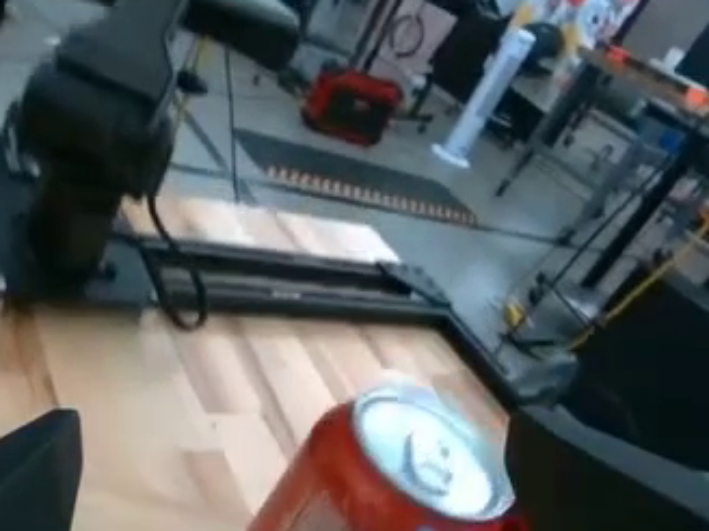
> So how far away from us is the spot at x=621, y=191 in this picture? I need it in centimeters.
Estimated at 400.4 cm.
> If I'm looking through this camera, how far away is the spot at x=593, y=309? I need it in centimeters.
About 298.6 cm from the camera.
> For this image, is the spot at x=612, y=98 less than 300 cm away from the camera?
no
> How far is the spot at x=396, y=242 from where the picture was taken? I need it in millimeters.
That's 2962 mm.
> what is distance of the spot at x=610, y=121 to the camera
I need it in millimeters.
Close to 4515 mm.
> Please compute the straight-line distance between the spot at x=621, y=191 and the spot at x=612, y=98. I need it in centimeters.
It's about 65.2 cm.
